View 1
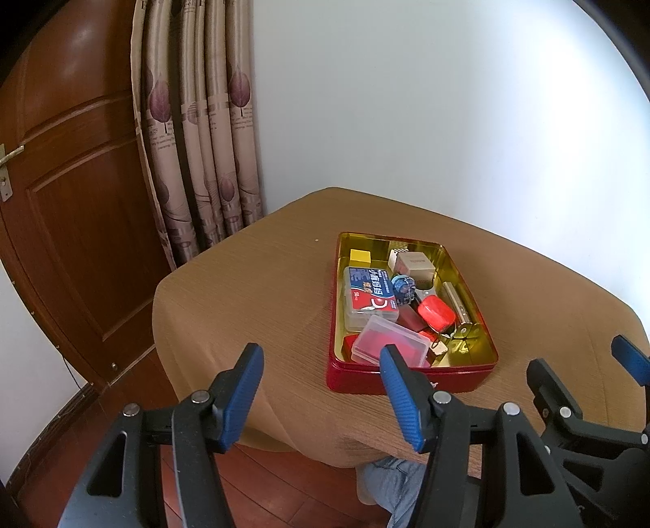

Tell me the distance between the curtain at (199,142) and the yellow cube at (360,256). 26 in.
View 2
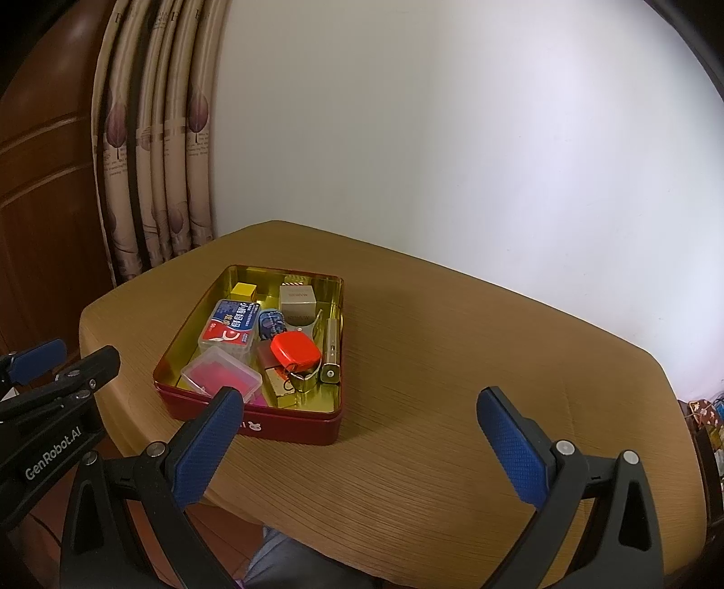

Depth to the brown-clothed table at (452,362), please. 15 in.
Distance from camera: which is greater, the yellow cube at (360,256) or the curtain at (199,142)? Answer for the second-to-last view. The curtain.
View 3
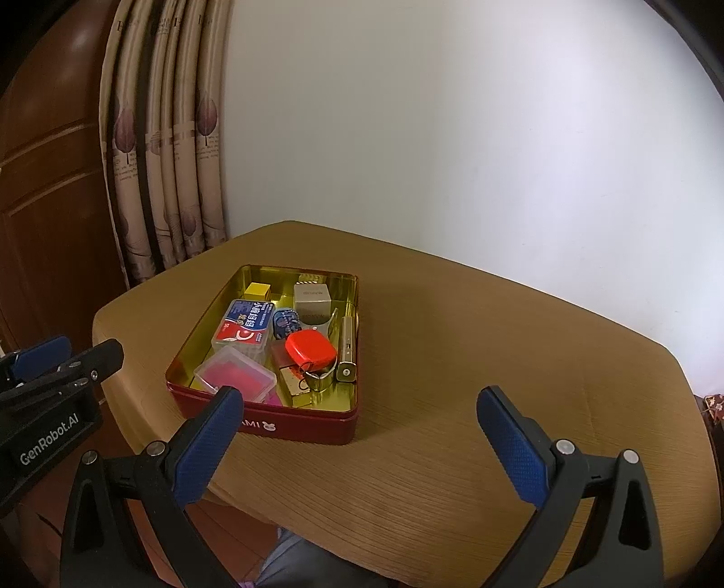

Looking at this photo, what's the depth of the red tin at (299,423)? 9 in.
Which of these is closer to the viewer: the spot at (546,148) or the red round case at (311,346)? The red round case at (311,346).
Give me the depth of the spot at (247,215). 34 in.
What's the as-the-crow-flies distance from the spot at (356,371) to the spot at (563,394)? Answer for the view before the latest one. 13 in.
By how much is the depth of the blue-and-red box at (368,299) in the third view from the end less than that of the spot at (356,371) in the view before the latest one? 2 in.
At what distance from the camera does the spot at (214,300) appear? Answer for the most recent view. 13 in.
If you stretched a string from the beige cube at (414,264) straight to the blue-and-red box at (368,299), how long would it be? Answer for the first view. 4 in.
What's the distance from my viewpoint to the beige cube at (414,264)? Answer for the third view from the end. 13 in.
